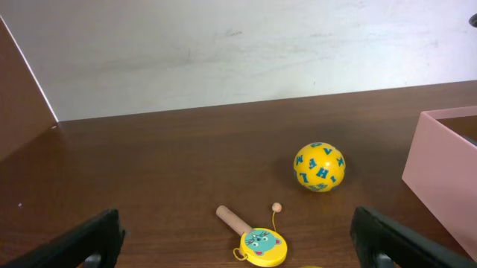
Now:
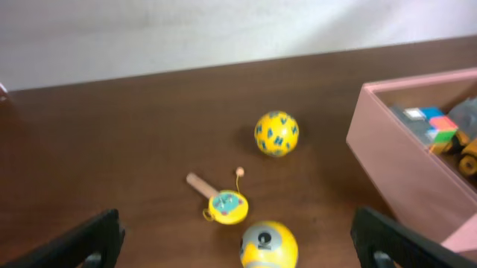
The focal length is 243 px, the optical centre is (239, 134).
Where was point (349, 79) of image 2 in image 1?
[397, 115]
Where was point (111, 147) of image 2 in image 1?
[143, 174]
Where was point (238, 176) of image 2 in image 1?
[275, 211]
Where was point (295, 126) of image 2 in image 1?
[341, 158]
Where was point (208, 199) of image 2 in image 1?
[240, 235]
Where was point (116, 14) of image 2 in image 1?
[163, 53]
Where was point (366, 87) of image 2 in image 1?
[425, 113]
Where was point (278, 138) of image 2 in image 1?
[322, 169]
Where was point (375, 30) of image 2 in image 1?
[422, 68]
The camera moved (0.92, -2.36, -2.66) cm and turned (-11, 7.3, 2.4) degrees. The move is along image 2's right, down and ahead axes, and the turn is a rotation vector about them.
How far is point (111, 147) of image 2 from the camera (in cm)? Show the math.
Same point in image 1: (143, 174)
Lens distortion: small
Corrected for the turn = (143, 174) rotated by (11, -7.3, -2.4) degrees = (108, 133)
Shift in y = 133 − 147 = -14 px
Pixels from centre = 133 − 134 = -1 px
Depth = (focal length × move down − pixels from centre × move ahead) / shift = (243 × (-2.36) − (-1) × (-2.66)) / (-14) = (-573.48 − 2.66) / (-14) = -576.14 / (-14) = 41.2 cm
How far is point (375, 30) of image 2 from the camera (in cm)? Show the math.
Same point in image 1: (422, 68)
Lens distortion: small
Corrected for the turn = (422, 68) rotated by (11, -7.3, -2.4) degrees = (385, 15)
Shift in y = 15 − 30 = -15 px
Pixels from centre = 15 − 134 = -119 px
Depth = (focal length × move down − pixels from centre × move ahead) / shift = (243 × (-2.36) − (-119) × (-2.66)) / (-15) = (-573.48 − 316.54) / (-15) = -890.02 / (-15) = 59.3 cm
